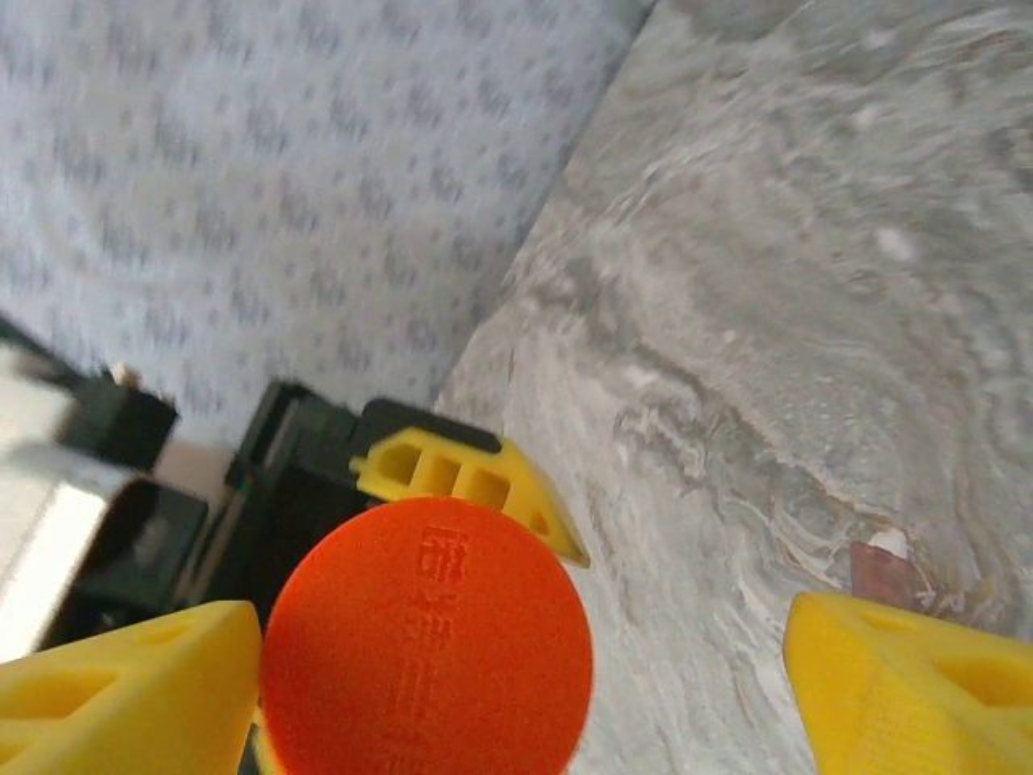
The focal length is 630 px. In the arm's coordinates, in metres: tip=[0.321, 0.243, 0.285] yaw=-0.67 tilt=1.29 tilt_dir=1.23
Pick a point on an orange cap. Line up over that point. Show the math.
Orange cap: pixel (426, 638)
Where the gripper would land: (525, 626)
Offset right in the picture ≈ -0.010 m
Offset up in the picture ≈ -0.002 m
Picture right, in the arm's axes = (cos(yaw), sin(yaw)) = (cos(-0.67), sin(-0.67)) = (0.784, -0.621)
Picture up, in the arm's axes = (-sin(yaw), cos(yaw)) = (0.621, 0.784)
Move = offset right * picture right + offset up * picture up = -0.010 * (0.784, -0.621) + (-0.002) * (0.621, 0.784) = (-0.009, 0.005) m
New position = tip + move = (0.321, 0.243) + (-0.009, 0.005) = (0.312, 0.248) m
Length of the move = sqrt((-0.009)^2 + 0.005^2) = 0.010 m
Lined up already (within 0.02 m)? 0.010 < 0.02, so yes
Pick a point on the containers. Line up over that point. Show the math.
Containers: pixel (880, 569)
Where the gripper would land: (525, 626)
Offset right in the picture ≈ -0.017 m, ignoring height (the point only appears right of the landing spot because of the viewpoint)
Offset up in the picture ≈ 0.078 m
Picture right, in the arm's axes = (cos(yaw), sin(yaw)) = (cos(-0.67), sin(-0.67)) = (0.784, -0.621)
Picture up, in the arm's axes = (-sin(yaw), cos(yaw)) = (0.621, 0.784)
Move = offset right * picture right + offset up * picture up = -0.017 * (0.784, -0.621) + 0.078 * (0.621, 0.784) = (0.035, 0.072) m
New position = tip + move = (0.321, 0.243) + (0.035, 0.072) = (0.356, 0.315) m
Length of the move = sqrt(0.035^2 + 0.072^2) = 0.080 m
Lined up already (within 0.02 m)? 0.080 >= 0.02, so no
